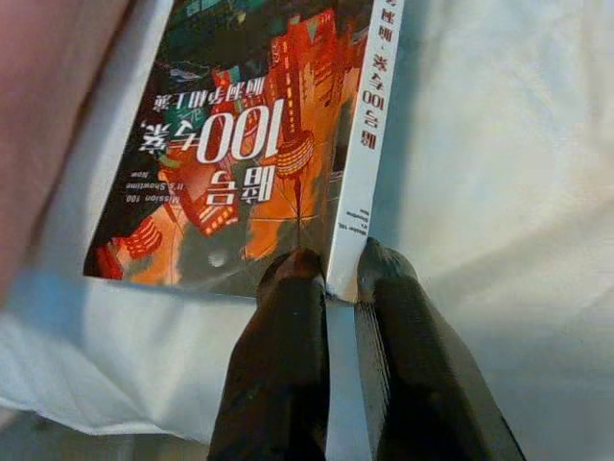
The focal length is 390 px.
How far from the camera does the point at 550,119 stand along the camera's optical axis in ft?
0.440

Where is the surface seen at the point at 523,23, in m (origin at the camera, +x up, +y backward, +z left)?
(0.079, -0.152, -0.085)

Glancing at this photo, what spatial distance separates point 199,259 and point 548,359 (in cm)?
11.9

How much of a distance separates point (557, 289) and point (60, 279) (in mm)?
212

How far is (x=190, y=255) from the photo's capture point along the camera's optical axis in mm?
150

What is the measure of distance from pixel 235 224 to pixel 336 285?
60 mm

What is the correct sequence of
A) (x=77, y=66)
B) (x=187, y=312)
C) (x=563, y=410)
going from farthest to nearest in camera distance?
(x=77, y=66), (x=187, y=312), (x=563, y=410)

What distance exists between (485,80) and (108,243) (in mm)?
169

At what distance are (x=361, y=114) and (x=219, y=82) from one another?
87mm

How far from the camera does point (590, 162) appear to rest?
124 mm

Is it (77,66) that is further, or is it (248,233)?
(77,66)

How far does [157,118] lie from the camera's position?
0.602ft

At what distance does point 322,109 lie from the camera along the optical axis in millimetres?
138

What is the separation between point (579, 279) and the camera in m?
0.114

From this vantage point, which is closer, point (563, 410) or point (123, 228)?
point (563, 410)

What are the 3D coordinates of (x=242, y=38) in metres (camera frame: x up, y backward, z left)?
(0.083, -0.173, 0.029)

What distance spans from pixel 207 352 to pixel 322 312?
9.5 cm

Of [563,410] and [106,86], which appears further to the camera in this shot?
[106,86]

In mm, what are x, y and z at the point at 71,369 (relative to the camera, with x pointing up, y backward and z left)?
(-71, -191, 115)

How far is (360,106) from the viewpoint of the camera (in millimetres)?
113

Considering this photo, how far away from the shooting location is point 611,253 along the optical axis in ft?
0.371

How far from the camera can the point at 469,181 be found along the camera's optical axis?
13.3 cm

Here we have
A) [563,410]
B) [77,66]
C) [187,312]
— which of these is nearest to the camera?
[563,410]
